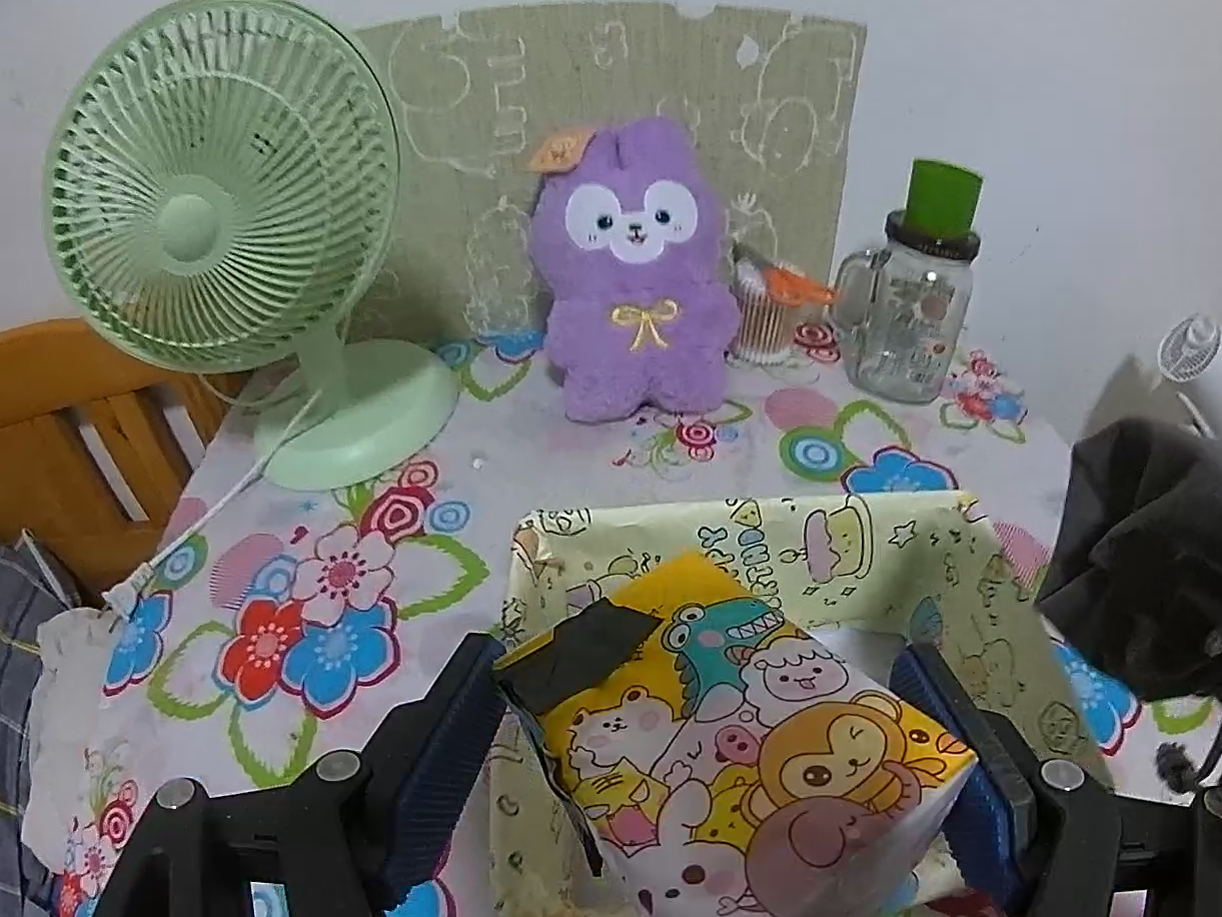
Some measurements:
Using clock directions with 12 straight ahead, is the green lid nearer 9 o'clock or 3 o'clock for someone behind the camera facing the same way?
3 o'clock
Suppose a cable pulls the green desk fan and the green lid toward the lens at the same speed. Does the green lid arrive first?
no
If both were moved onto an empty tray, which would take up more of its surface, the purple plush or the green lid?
the purple plush
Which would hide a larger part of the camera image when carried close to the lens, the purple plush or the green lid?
the purple plush
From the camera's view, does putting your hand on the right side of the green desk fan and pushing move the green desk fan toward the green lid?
no
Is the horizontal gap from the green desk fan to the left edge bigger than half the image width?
no
